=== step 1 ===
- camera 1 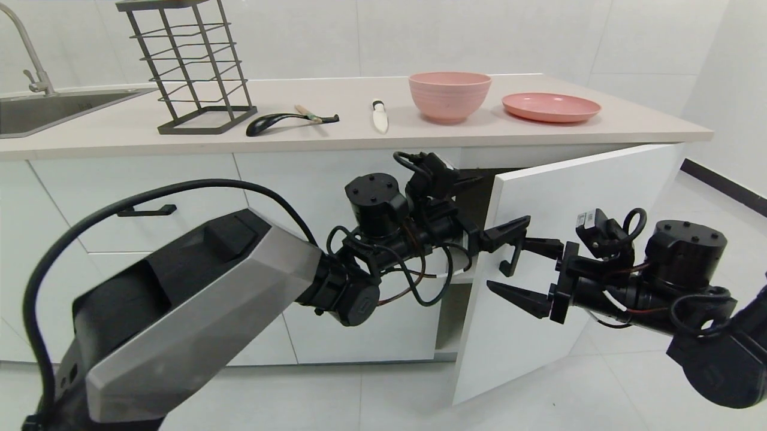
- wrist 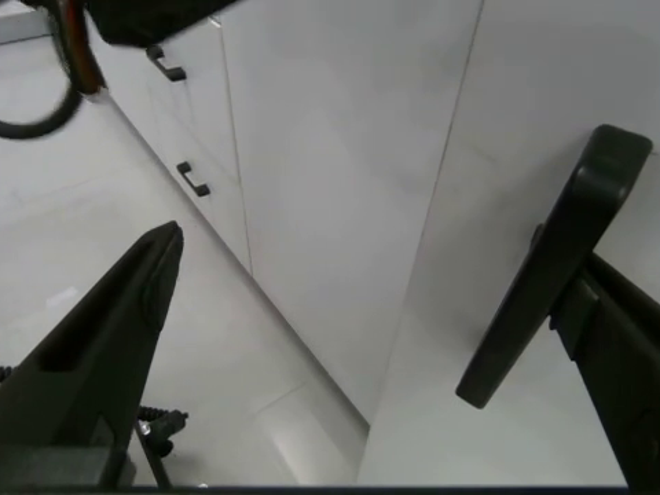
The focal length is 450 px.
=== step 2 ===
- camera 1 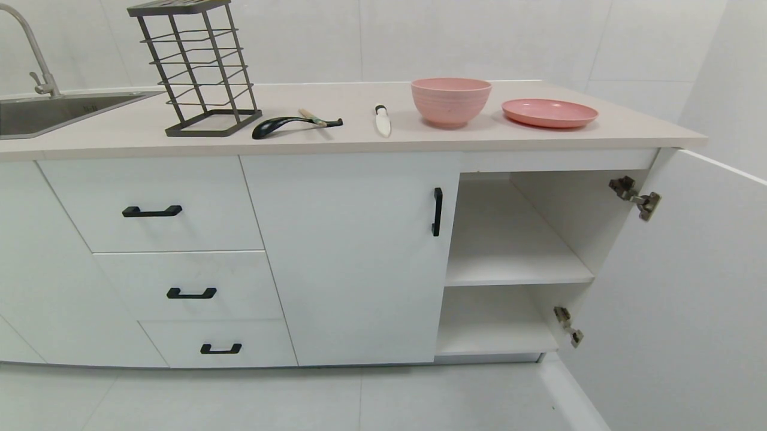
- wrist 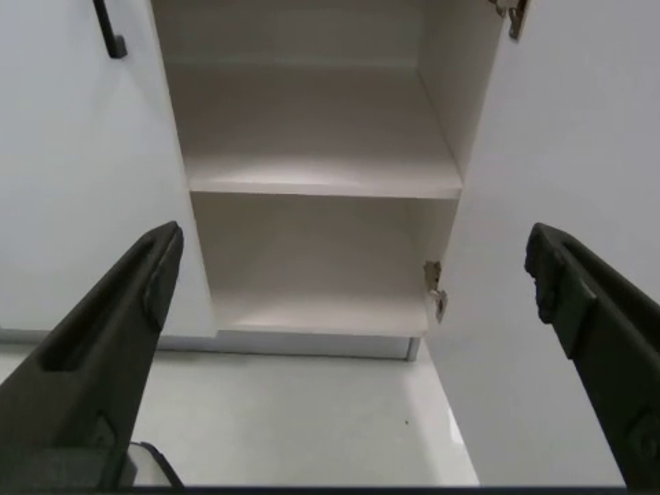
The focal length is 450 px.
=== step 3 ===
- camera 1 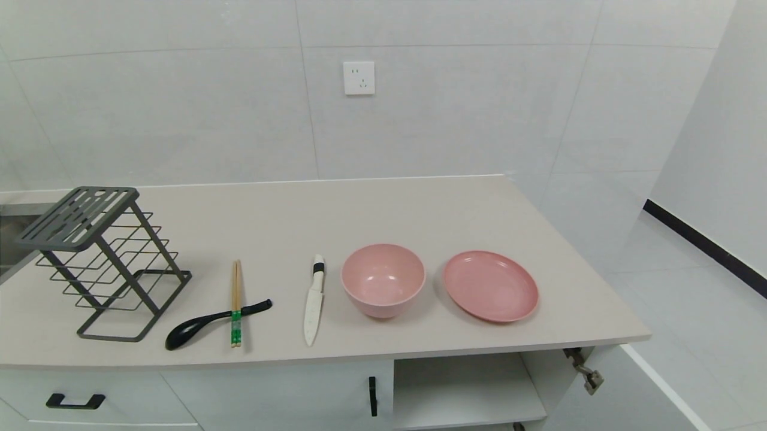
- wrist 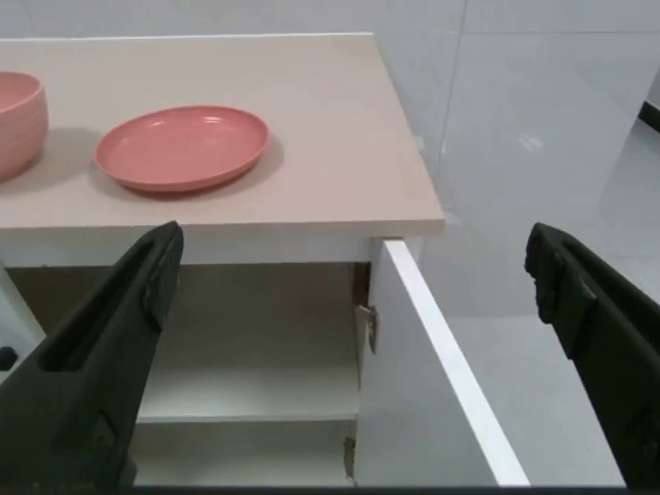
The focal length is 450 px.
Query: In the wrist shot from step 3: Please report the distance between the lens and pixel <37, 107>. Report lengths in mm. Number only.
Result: 413
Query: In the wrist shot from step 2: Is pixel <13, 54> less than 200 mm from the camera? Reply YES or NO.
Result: NO
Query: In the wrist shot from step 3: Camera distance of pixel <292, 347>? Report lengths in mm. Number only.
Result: 704
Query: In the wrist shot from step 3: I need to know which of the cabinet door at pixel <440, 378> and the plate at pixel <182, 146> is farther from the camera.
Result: plate
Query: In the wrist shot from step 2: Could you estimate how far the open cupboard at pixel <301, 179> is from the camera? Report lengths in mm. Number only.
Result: 606
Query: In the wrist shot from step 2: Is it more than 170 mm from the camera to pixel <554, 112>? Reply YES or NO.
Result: YES
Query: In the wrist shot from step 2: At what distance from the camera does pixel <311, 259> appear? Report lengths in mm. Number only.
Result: 883
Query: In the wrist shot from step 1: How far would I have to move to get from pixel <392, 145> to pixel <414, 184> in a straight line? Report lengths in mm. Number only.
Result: 38
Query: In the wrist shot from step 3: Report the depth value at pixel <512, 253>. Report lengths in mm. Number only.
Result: 1199
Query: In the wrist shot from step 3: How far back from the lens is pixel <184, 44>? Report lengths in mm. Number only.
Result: 784
